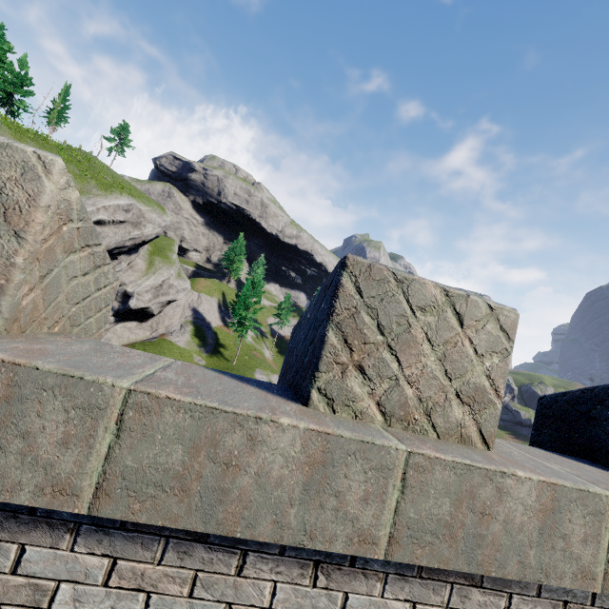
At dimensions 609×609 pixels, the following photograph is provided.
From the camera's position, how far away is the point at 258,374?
1953 inches

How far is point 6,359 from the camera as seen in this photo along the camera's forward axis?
1230mm

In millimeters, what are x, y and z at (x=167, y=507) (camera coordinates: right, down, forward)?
(-584, 869, 1303)

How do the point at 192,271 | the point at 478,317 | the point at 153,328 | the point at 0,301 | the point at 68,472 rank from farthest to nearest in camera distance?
the point at 192,271, the point at 153,328, the point at 478,317, the point at 0,301, the point at 68,472

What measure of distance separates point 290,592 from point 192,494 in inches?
28.5

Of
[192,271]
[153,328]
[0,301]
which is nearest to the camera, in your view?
[0,301]

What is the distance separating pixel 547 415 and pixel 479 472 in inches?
100

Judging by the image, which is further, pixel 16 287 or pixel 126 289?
pixel 126 289

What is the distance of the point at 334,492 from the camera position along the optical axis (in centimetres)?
144

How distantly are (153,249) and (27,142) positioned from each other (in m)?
21.9

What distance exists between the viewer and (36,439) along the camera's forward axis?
122cm

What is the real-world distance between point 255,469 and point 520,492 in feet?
4.71

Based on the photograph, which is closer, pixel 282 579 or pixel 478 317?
pixel 282 579

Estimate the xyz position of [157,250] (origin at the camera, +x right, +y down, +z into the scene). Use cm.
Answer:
(-2434, -890, 5041)

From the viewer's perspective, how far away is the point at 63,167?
166 centimetres

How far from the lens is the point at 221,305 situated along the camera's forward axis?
62812 mm

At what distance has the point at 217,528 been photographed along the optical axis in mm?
1336

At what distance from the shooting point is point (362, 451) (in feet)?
4.86

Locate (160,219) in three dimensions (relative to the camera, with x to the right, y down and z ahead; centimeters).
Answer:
(-1909, -1127, 4031)

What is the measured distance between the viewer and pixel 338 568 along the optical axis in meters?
1.52

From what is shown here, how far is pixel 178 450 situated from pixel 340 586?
3.54 ft

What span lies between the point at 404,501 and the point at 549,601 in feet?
3.73

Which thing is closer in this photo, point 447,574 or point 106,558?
point 106,558
